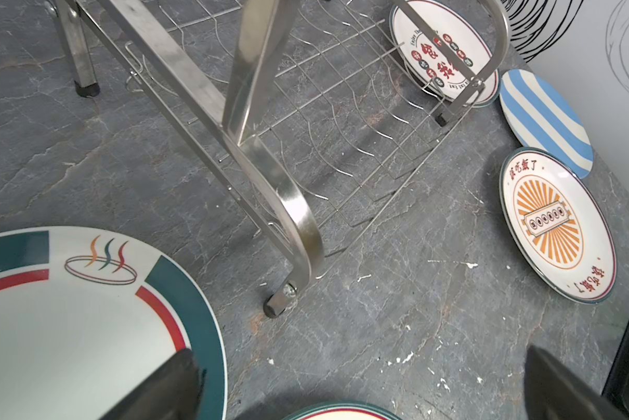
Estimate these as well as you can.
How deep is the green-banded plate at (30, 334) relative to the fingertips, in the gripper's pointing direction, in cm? About 8.4 centimetres.
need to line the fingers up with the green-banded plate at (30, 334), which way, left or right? Left.
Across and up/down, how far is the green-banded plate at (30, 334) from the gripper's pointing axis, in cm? Left: 19.6 centimetres, down: 9.0 centimetres.
